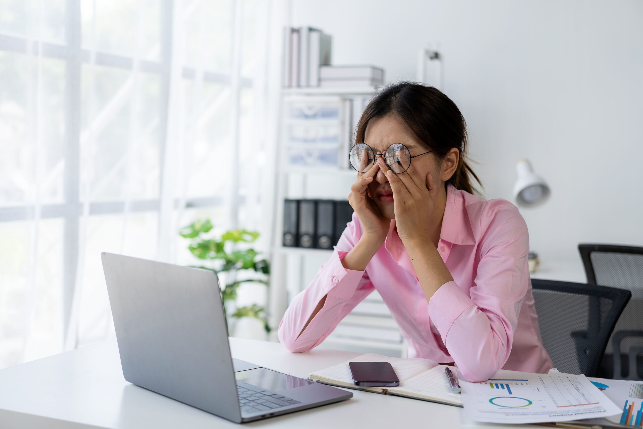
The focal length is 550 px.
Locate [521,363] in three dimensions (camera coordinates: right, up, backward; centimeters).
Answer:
(47, -35, -128)

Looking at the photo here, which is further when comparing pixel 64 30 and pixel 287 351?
pixel 64 30

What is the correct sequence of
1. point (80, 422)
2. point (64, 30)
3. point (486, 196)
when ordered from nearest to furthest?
1. point (80, 422)
2. point (64, 30)
3. point (486, 196)

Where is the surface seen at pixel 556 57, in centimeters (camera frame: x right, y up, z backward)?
(118, 79, -276)

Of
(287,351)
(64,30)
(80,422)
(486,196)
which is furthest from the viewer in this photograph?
(486,196)

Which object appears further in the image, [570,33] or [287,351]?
[570,33]

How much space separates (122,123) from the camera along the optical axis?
2.15m

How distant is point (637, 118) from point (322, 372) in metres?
2.34

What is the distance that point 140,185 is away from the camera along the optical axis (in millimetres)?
2264

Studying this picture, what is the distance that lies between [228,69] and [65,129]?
42.6 inches

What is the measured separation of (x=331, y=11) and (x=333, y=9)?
2cm

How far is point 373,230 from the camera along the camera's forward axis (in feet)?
4.24

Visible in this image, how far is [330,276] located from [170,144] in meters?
1.39

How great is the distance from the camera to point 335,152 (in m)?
2.73

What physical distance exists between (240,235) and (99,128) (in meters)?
0.84

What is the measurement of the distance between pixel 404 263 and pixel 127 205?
1.29m

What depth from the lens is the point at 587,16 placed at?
2693 millimetres

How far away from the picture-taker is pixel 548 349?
1.43 meters

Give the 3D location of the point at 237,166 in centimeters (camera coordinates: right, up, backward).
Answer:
(-44, 25, -289)

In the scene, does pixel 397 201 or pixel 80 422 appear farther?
pixel 397 201

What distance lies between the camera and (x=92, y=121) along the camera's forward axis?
6.51 ft

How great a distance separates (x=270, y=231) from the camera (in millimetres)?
2961

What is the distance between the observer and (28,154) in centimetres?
179
